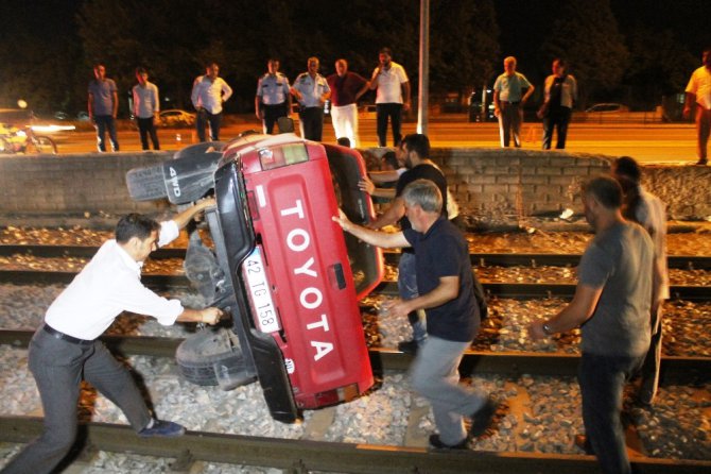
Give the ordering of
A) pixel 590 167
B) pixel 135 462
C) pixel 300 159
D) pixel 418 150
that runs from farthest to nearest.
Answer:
pixel 590 167 → pixel 418 150 → pixel 135 462 → pixel 300 159

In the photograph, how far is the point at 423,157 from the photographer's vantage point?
5.32 metres

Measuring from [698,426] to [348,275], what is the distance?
277cm

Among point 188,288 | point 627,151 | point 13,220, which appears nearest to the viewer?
point 188,288

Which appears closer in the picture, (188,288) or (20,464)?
(20,464)

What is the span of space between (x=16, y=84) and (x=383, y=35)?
3154 cm

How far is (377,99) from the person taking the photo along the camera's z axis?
10773 millimetres

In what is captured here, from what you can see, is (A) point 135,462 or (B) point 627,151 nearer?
(A) point 135,462

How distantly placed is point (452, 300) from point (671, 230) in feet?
22.8

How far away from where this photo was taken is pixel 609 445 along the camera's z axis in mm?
3539

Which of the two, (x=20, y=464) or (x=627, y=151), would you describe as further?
(x=627, y=151)

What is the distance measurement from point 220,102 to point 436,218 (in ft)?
28.5

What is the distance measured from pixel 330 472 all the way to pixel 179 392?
176 cm

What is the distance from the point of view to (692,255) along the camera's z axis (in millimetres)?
8305

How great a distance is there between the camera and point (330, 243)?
3.74 meters

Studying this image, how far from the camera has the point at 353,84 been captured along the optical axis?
10844 mm

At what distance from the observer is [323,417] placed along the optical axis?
15.9ft

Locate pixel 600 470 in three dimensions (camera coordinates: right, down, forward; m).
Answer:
(1.47, 1.40, 3.85)

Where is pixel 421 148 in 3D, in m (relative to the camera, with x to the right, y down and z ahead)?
(0.55, -0.74, 5.31)

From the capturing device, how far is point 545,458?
12.9 feet

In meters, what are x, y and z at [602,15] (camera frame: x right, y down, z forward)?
(18.43, -16.53, 47.78)

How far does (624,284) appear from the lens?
11.2 ft

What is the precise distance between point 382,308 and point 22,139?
14.6 metres
